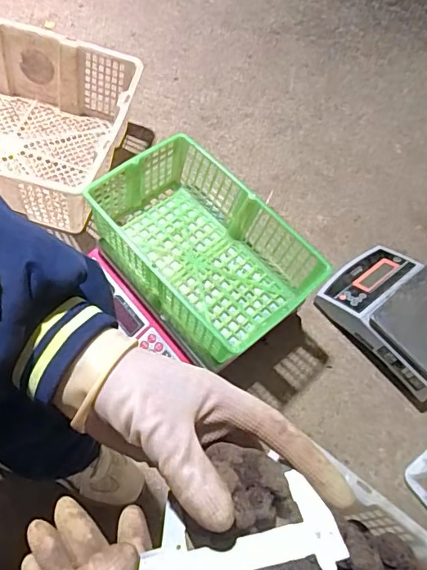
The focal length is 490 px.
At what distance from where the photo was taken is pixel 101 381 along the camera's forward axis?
0.268 m

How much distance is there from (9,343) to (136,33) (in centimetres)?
117.7

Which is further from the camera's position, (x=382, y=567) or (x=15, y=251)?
(x=382, y=567)

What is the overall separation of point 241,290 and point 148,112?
0.529 m

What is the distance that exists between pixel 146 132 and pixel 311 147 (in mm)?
382

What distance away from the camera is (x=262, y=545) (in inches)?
10.10

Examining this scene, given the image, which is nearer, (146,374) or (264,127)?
(146,374)

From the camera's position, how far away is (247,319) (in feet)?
2.580

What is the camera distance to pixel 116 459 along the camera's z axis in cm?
70.0

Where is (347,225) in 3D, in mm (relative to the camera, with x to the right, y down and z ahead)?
(267, -125, 1058)

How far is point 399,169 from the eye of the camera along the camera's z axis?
1180 mm

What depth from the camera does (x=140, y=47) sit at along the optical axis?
1.216 meters

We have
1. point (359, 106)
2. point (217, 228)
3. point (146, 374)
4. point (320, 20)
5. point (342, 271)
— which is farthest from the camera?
point (320, 20)

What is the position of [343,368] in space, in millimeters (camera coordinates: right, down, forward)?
(221, 146, 898)

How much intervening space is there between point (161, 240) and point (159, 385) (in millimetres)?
570

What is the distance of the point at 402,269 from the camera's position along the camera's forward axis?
95.0 centimetres

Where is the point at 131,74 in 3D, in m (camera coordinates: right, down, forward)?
(-0.165, -0.406, 0.923)

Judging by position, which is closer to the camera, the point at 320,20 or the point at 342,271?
the point at 342,271

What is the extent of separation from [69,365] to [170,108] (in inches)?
37.67

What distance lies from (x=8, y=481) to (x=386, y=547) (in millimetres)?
523

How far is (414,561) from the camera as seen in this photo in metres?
0.644

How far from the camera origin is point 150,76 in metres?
1.159

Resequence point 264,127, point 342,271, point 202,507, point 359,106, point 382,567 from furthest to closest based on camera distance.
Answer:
point 359,106, point 264,127, point 342,271, point 382,567, point 202,507
